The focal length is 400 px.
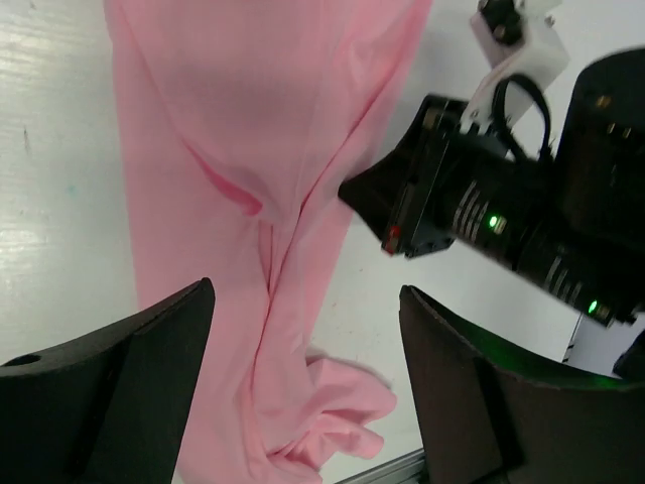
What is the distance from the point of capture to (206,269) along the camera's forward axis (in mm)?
298

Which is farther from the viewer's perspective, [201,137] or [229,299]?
[229,299]

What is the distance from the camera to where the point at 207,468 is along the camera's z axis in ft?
1.20

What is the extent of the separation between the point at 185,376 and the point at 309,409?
318 millimetres

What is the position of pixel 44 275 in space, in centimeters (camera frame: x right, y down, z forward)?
(-17.4, 2.0, 24.6)

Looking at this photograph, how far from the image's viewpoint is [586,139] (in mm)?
140

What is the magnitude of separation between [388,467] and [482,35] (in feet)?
1.69

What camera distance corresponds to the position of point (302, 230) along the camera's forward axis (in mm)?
328

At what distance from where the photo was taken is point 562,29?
0.40 meters

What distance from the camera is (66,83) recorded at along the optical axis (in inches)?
8.62

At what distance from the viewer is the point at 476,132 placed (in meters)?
0.23

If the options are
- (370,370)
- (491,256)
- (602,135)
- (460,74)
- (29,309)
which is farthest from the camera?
(370,370)

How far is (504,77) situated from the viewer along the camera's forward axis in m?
0.20

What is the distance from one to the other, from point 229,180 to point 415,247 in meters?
0.14

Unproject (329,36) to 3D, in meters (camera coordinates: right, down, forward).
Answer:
(0.006, -0.150, 0.283)

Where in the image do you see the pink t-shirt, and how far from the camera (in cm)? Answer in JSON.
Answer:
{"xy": [241, 151], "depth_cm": 28.1}

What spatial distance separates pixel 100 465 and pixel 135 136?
0.21 meters

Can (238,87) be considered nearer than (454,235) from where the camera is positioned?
No
